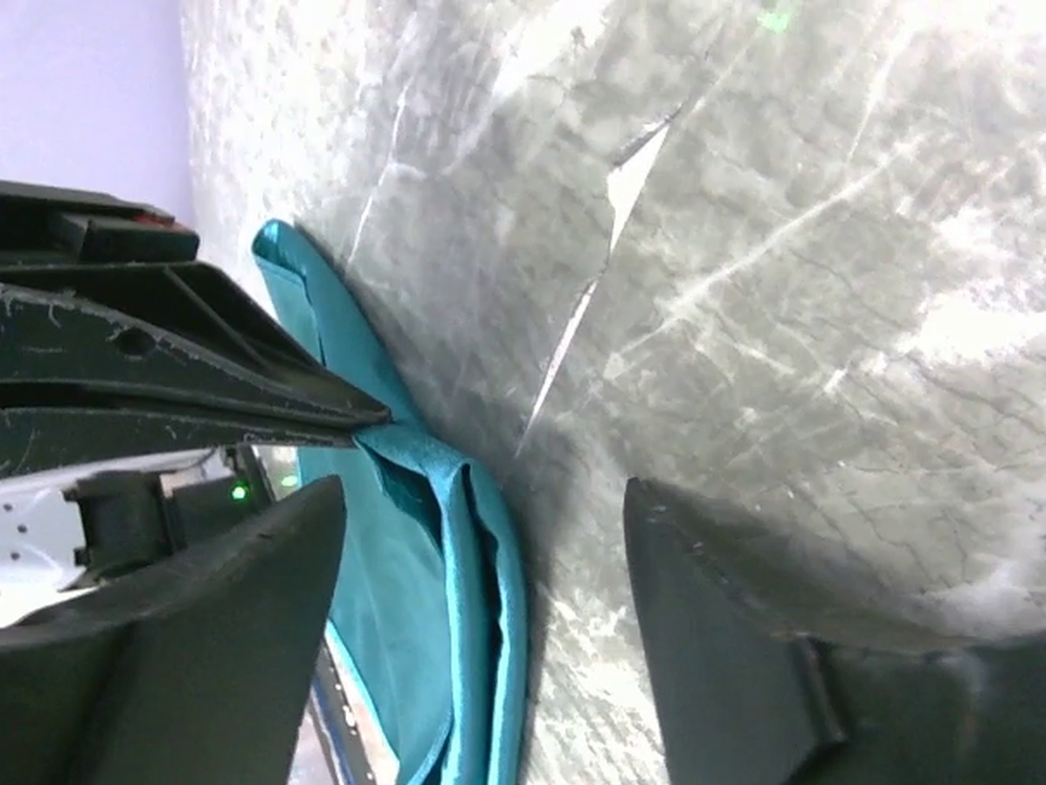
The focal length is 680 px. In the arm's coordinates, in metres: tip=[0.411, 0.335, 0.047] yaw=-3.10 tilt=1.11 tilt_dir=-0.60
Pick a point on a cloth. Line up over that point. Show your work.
Cloth: at (429, 614)
Spot straight below the gripper: (594, 467)
Error right in the picture ≈ -0.100 m
Error up in the picture ≈ -0.100 m
Picture right, in the arm's axes = (cos(yaw), sin(yaw)) = (cos(-3.10), sin(-3.10)) = (-0.999, -0.042)
Picture up, in the arm's axes = (-sin(yaw), cos(yaw)) = (0.042, -0.999)
Move = error right × picture right + error up × picture up = -0.100 × (-0.999, -0.042) + (-0.100) × (0.042, -0.999) = (0.096, 0.104) m
Goal = tip + move = (0.411, 0.335) + (0.096, 0.104) = (0.507, 0.439) m
Distance to move = √(0.096² + 0.104²) = 0.142 m
Lined up already (within 0.02 m)? 0.142 ≥ 0.02, so no
